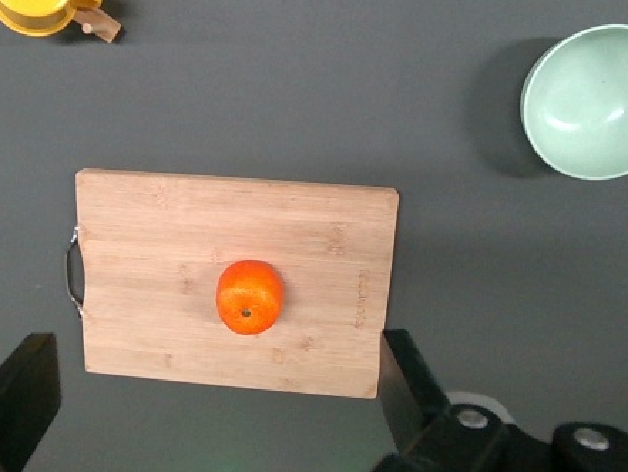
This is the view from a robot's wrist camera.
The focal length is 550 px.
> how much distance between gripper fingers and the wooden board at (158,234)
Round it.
about 43 cm
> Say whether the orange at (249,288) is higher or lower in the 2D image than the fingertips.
higher
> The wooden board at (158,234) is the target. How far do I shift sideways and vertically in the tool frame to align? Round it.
9 cm left, 5 cm down
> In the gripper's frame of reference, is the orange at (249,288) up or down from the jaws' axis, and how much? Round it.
9 cm down
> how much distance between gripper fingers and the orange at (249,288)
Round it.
about 37 cm
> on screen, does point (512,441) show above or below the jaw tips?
below
